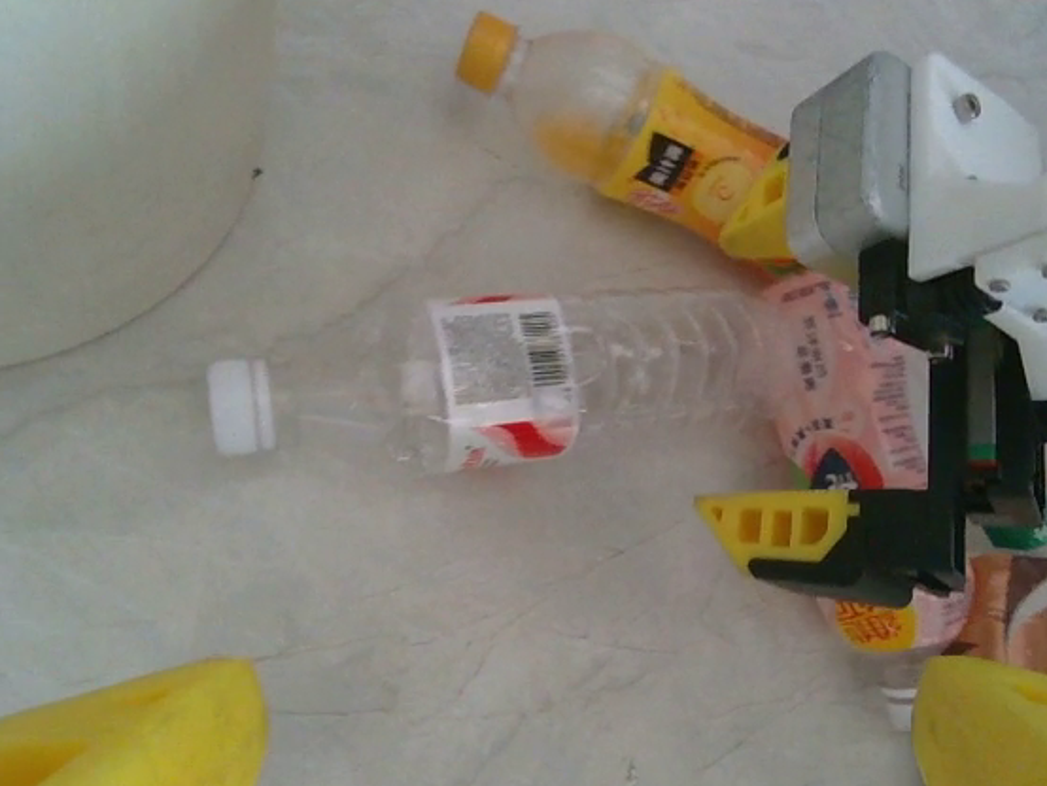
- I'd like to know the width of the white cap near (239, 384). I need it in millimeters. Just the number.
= 18
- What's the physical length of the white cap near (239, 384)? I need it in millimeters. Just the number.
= 31
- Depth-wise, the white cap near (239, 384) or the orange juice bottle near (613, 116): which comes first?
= white cap
